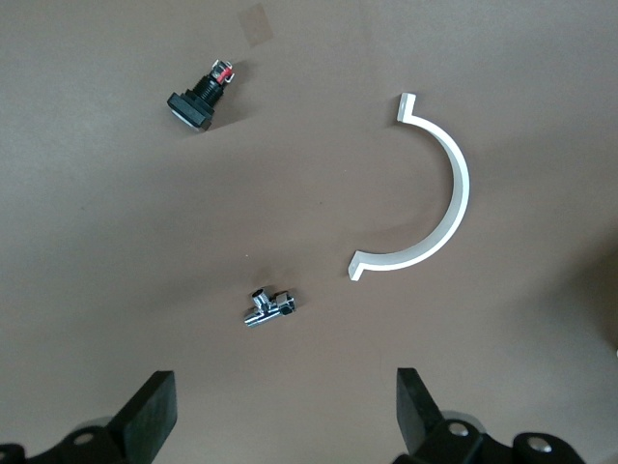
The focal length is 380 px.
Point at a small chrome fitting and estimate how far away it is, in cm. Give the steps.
Position in the image: (270, 307)
Edge pixels: (262, 288), (272, 318)
Size in pixels = √((272 − 262)² + (318 − 288)²) = 32 px
Physical size ≈ 3.7 cm
Distance = focal length × physical size / size in pixels = 380 × 3.7 / 32 = 43.9 cm
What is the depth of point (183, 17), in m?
0.321
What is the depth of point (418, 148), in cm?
36.8
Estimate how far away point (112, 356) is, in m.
0.451
